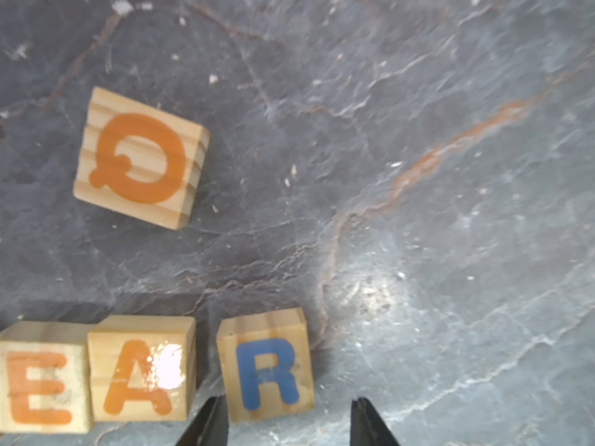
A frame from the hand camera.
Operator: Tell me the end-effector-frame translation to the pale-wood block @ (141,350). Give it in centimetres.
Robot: left 4.5, up 1.9, forward 0.8
